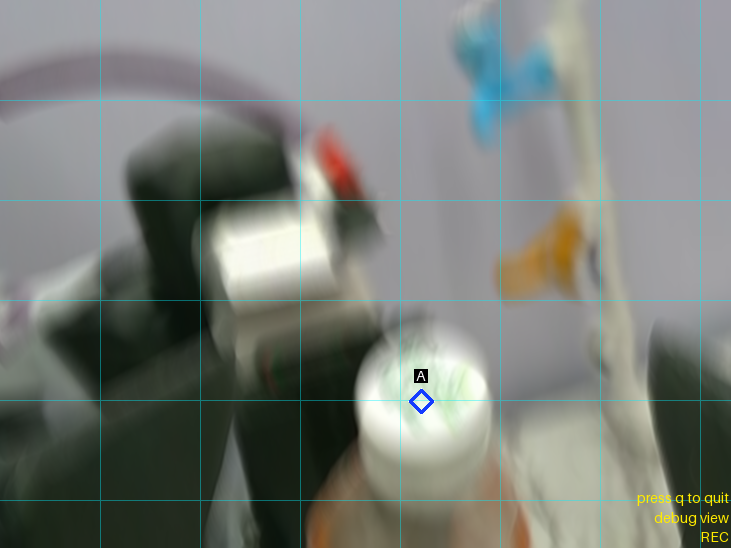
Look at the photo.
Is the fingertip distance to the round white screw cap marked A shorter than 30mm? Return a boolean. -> true
